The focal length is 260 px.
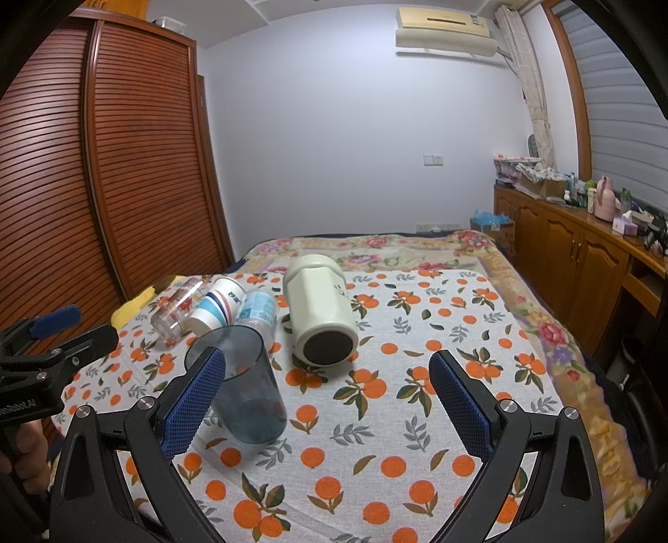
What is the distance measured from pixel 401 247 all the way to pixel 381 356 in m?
1.092

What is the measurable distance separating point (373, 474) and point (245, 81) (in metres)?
2.641

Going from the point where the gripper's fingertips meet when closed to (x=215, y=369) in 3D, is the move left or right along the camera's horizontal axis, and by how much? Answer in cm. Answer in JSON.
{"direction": "left", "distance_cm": 5.1}

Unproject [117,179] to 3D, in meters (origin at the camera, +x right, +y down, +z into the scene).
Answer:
(-0.784, -0.362, 0.669)

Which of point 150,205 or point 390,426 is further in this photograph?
point 150,205

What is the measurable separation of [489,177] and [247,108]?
2.268 m

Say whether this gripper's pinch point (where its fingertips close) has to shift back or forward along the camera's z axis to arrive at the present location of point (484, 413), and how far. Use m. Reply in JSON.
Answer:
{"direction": "back", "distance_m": 0.067}

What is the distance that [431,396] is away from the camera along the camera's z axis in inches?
8.91

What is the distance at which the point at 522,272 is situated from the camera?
1.496m

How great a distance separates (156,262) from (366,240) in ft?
3.608

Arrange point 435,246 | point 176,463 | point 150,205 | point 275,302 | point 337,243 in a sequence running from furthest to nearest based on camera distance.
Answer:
point 337,243, point 435,246, point 150,205, point 275,302, point 176,463

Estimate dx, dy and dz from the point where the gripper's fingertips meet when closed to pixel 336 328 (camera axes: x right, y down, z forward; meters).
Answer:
(0.008, 0.015, 0.125)

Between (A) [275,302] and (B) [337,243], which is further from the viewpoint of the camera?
(B) [337,243]

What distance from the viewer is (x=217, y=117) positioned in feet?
6.387

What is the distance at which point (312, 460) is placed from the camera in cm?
18.1

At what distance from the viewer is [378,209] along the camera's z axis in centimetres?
217.6

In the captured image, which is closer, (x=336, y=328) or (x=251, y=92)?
(x=336, y=328)

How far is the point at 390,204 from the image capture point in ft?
7.023

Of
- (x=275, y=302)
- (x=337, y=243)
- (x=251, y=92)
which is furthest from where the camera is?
(x=251, y=92)

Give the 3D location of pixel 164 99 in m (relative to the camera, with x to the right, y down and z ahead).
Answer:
(-0.776, -0.844, 0.813)

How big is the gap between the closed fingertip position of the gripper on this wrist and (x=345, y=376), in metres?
0.161

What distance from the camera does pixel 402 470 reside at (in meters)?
0.161

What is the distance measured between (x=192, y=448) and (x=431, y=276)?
0.454 meters

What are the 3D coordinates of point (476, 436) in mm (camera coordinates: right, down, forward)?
(48, 51, 61)

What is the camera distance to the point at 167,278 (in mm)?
713

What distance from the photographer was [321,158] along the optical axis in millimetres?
2042

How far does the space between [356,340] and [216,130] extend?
8.281ft
